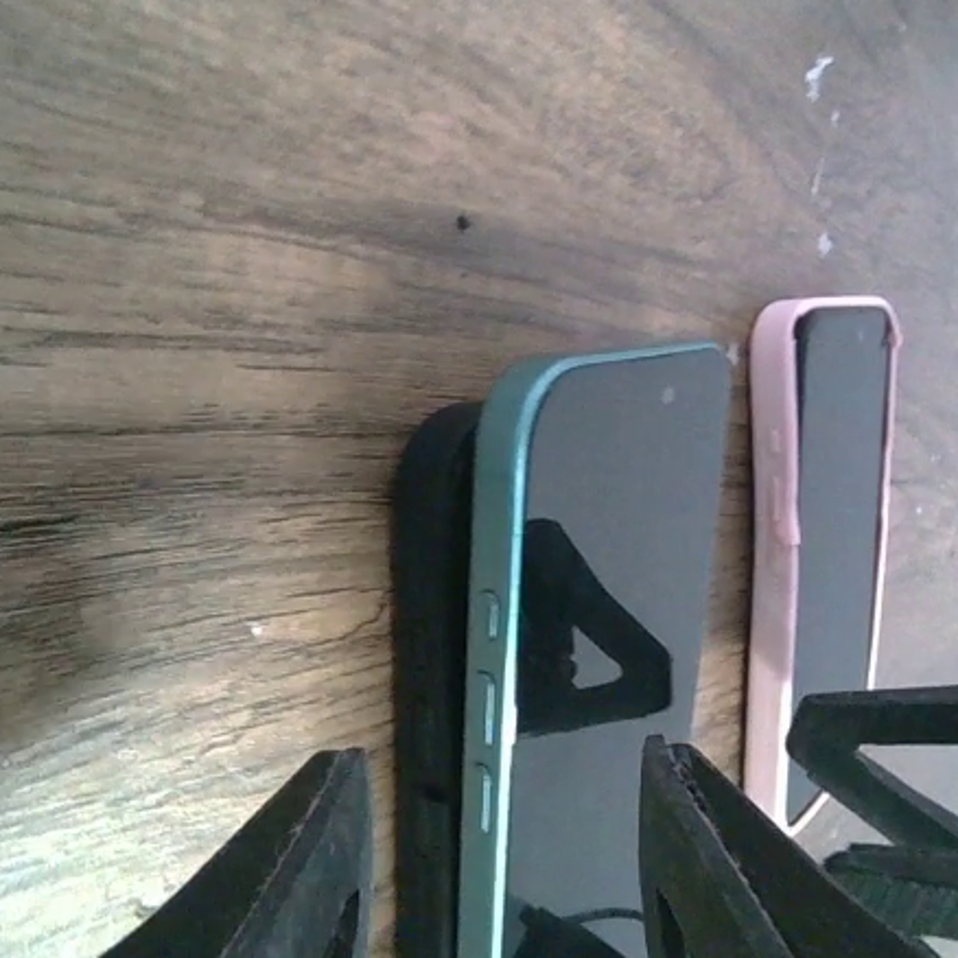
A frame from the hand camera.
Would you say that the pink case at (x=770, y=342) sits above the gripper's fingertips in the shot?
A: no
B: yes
B
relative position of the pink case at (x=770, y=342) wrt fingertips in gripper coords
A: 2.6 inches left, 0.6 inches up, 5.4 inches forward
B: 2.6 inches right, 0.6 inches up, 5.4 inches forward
B
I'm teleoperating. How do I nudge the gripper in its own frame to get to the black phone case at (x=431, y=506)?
0.4 inches left, 0.7 inches up, 1.5 inches forward
